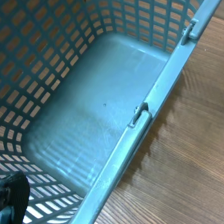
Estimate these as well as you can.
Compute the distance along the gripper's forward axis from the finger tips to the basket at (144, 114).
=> Around 8.4 cm to go.
